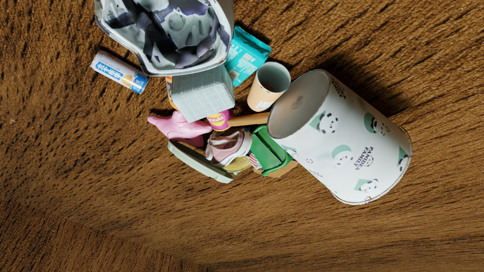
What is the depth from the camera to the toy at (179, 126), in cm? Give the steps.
Edges: (147, 117), (203, 140)
Actual size parallel to the image plane ≈ 17.6 cm
Apparent size = √((203 − 147)² + (140 − 117)²) = 61 px
Focal length ≈ 350 px
Depth = focal length × actual size ÷ apparent size = 350 × 17.6 ÷ 61 = 101.0 cm
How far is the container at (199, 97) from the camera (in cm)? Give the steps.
Edges: (172, 100), (233, 86)
Actual size parallel to the image plane ≈ 13.3 cm
Apparent size = √((233 − 172)² + (100 − 86)²) = 63 px
Depth = focal length × actual size ÷ apparent size = 350 × 13.3 ÷ 63 = 73.9 cm
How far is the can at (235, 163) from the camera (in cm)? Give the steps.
Edges: (223, 169), (248, 156)
Actual size parallel to the image plane ≈ 9.1 cm
Apparent size = √((248 − 223)² + (169 − 156)²) = 28 px
Depth = focal length × actual size ÷ apparent size = 350 × 9.1 ÷ 28 = 113.8 cm
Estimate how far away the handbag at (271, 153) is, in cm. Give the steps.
Edges: (253, 130), (283, 167)
Actual size parallel to the image plane ≈ 13.1 cm
Apparent size = √((283 − 253)² + (167 − 130)²) = 48 px
Depth = focal length × actual size ÷ apparent size = 350 × 13.1 ÷ 48 = 95.5 cm
